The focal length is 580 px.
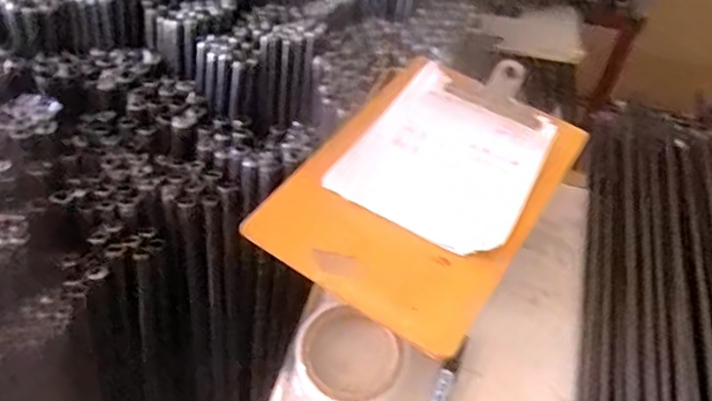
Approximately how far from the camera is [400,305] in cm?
43.2

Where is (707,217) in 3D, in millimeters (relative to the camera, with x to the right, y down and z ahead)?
(366, 18, 606)

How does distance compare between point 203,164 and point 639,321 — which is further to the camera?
point 203,164

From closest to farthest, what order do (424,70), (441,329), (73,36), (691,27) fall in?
1. (441,329)
2. (424,70)
3. (73,36)
4. (691,27)

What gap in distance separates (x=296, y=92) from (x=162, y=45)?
0.209m

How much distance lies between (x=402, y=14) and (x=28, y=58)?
522mm

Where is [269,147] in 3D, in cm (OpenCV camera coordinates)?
(-11.3, -7.0, 76.5)

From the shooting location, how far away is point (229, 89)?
0.783 metres

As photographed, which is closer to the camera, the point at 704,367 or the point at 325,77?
the point at 704,367

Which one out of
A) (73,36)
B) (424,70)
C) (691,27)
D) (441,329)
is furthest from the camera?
(691,27)

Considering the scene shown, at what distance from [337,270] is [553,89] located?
0.963 metres

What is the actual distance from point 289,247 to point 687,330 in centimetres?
36.8

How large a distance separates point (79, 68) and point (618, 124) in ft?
2.313

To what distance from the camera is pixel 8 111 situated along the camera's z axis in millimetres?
736

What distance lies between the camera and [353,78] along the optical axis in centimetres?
74.5

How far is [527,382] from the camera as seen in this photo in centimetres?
51.1

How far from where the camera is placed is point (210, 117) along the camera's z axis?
2.594 feet

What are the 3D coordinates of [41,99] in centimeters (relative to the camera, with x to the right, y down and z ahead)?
(-40.5, -13.1, 75.1)

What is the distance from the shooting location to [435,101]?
22.49 inches

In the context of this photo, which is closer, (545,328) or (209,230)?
(545,328)

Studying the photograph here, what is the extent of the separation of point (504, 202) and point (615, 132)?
295mm

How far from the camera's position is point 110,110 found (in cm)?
78.9

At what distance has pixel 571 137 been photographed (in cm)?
55.0
